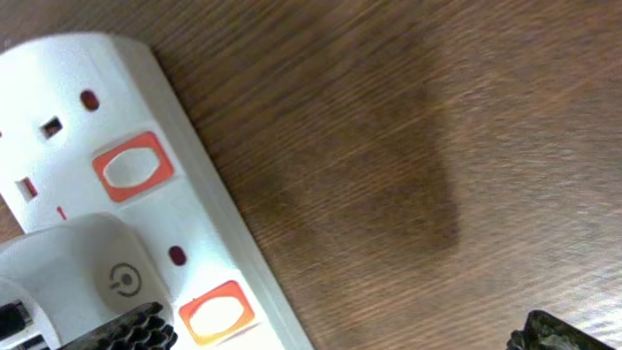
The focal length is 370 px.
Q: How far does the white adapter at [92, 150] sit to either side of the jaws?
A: My estimate is 8.0 centimetres to the left.
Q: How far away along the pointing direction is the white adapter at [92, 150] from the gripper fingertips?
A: About 3.9 centimetres along the axis.
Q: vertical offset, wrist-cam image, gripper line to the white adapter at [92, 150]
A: Roughly 3.4 centimetres up.
